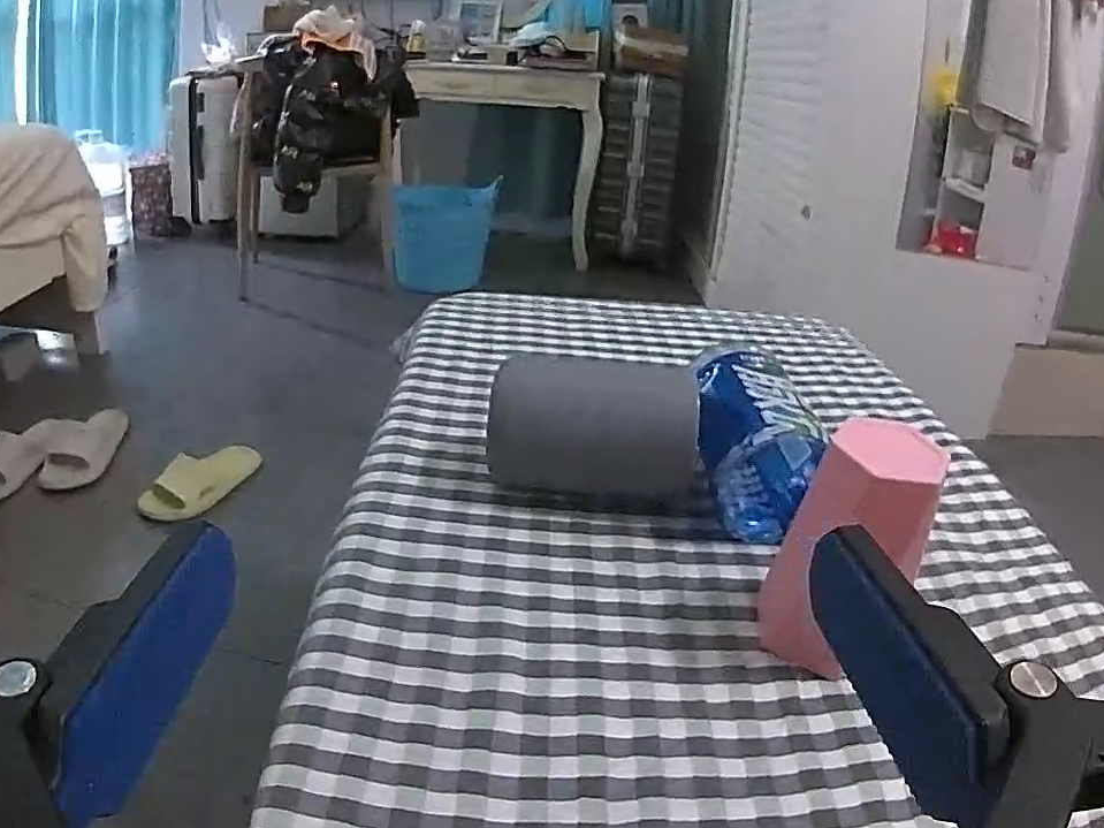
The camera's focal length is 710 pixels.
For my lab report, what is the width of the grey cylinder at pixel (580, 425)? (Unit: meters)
Close to 0.070 m.

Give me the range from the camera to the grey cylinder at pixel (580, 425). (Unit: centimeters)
I'd say 34.1 cm.

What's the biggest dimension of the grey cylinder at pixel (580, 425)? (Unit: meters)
around 0.102 m

